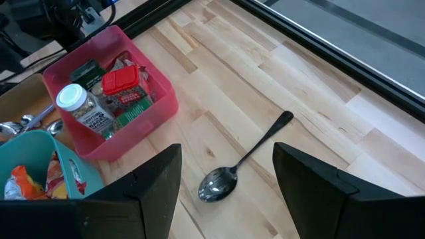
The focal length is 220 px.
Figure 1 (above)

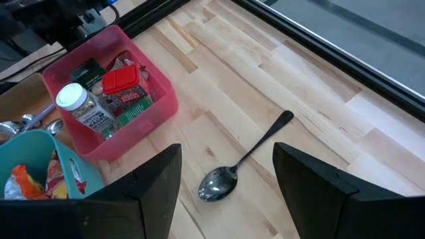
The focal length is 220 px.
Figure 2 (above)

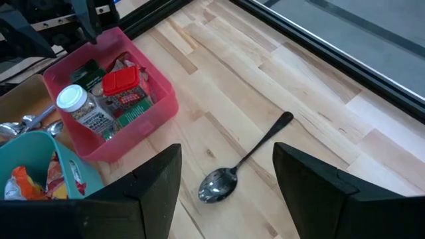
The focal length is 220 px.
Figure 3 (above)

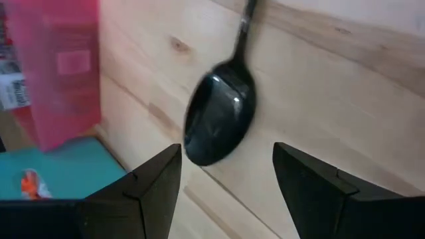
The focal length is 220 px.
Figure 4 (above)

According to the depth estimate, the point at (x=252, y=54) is 128 mm from the camera.
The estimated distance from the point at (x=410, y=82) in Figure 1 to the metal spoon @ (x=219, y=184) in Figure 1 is 1534 mm.
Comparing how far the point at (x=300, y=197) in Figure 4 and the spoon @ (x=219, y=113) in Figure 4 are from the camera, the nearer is the point at (x=300, y=197) in Figure 4.
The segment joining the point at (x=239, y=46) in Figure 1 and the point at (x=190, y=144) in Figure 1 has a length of 237 mm.
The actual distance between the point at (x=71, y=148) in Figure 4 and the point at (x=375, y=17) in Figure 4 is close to 303 mm.
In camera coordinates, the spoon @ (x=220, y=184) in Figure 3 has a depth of 326 mm.
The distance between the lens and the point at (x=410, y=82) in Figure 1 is 1272 mm.
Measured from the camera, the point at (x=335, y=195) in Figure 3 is 67 mm away.
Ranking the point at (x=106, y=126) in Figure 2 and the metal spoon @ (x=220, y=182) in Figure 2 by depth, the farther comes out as the point at (x=106, y=126) in Figure 2.
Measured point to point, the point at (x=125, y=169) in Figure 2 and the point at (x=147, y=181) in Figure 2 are 350 mm apart.
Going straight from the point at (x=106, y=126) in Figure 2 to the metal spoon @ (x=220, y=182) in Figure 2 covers 236 mm.
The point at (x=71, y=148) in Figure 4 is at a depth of 261 mm.
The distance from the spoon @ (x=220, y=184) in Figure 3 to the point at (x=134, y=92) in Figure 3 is 216 mm.
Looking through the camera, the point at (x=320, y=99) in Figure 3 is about 376 mm away.
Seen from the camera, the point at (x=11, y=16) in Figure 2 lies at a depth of 275 mm.
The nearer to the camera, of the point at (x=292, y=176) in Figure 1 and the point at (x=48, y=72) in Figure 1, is the point at (x=292, y=176) in Figure 1.
